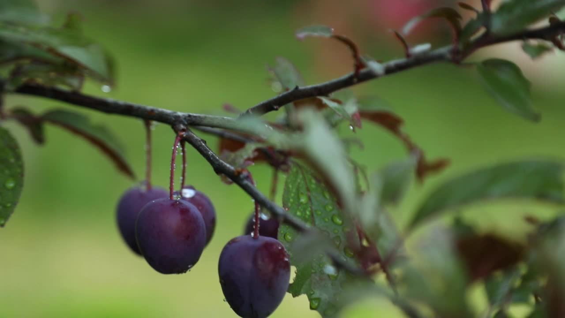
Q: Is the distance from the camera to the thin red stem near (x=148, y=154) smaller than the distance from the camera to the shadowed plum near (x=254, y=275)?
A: no
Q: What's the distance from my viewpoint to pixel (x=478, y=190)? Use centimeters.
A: About 26.7 cm.
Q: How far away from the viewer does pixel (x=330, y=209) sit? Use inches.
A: Estimated at 12.3 in.
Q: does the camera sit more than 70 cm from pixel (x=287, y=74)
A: no
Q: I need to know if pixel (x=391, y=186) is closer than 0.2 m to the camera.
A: no
